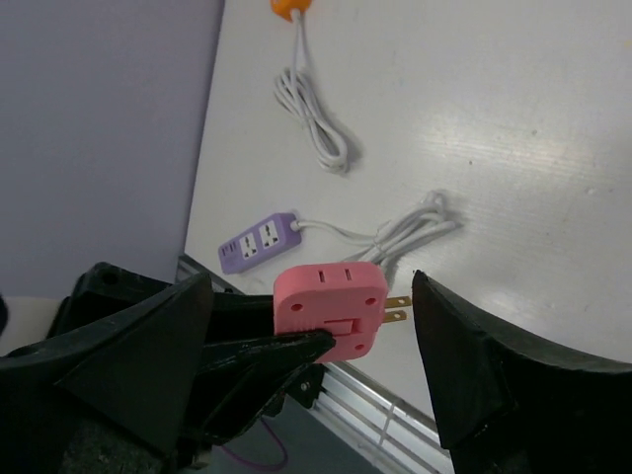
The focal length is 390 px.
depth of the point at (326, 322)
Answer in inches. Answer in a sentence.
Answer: The camera sees the point at (326, 322) at a depth of 7.7 inches.
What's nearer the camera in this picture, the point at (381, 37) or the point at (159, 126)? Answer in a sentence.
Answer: In the depth comparison of the point at (381, 37) and the point at (159, 126), the closer one is the point at (381, 37).
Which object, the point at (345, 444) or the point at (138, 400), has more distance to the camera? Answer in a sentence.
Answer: Given the point at (345, 444) and the point at (138, 400), the farther one from the lens is the point at (345, 444).
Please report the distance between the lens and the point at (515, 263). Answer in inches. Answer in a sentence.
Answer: The range from the camera to the point at (515, 263) is 14.7 inches.
